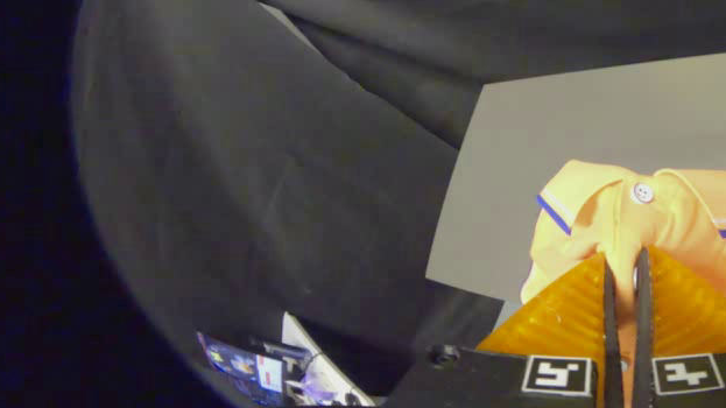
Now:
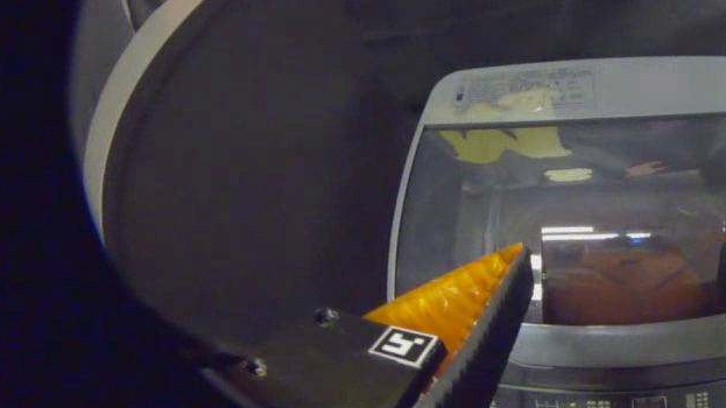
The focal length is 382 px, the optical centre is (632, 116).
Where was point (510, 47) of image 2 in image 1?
out of view
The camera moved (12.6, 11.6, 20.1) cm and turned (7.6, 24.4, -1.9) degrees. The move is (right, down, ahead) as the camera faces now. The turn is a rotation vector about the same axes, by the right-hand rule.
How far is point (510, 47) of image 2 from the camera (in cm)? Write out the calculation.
Same point in image 1: out of view, so can't triangulate
Depth ≈ 69.1 cm
